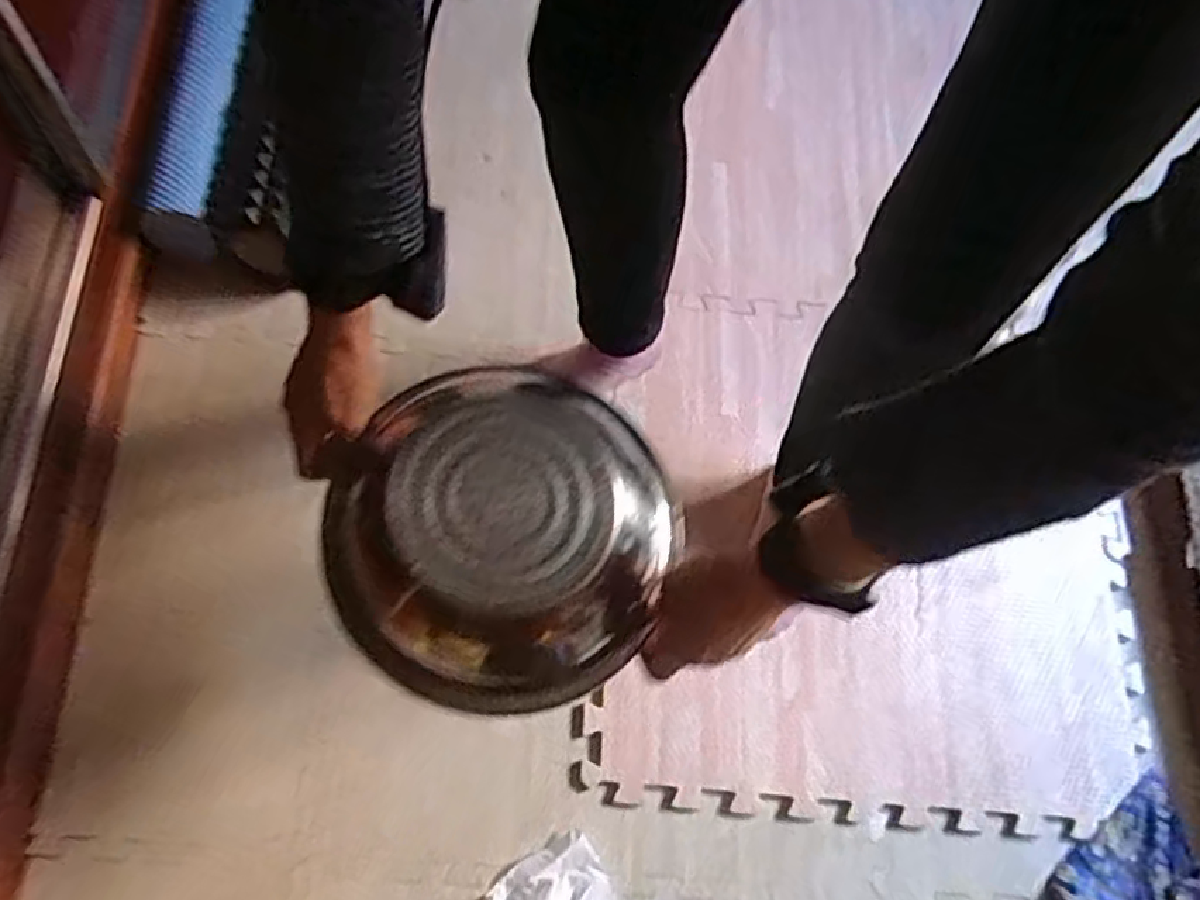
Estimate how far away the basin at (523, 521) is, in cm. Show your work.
Opposite edges: (320, 541), (682, 541)
Actual size ≈ 23.9 cm
Apparent size = 682 − 320 = 362 px
Focal length ≈ 830 px
Distance = focal length × actual size / apparent size = 830 × 23.9 / 362 = 54.8 cm
